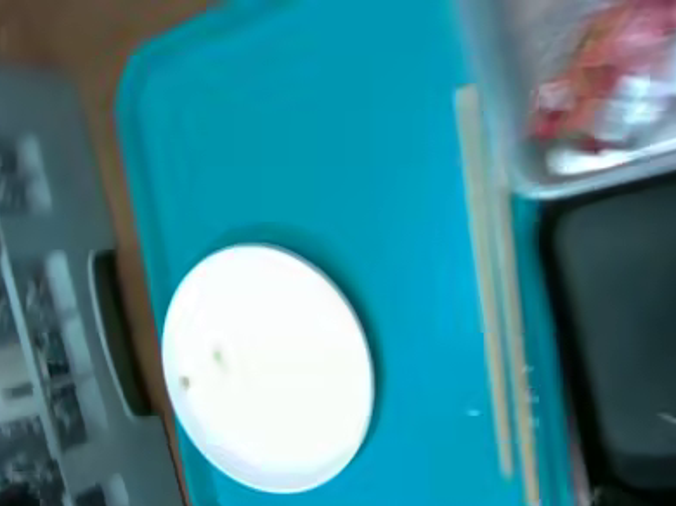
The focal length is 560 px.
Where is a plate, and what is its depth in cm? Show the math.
Position in the image: (269, 368)
Edges: (268, 246), (268, 493)
Size in the image = 493 - 246 = 247 px
Actual size ~ 19.0 cm
Depth = focal length * actual size / size in the image = 560 * 19.0 / 247 = 43.1 cm
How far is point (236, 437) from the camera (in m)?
0.458
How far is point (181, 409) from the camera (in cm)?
47.1
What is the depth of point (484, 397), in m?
0.357
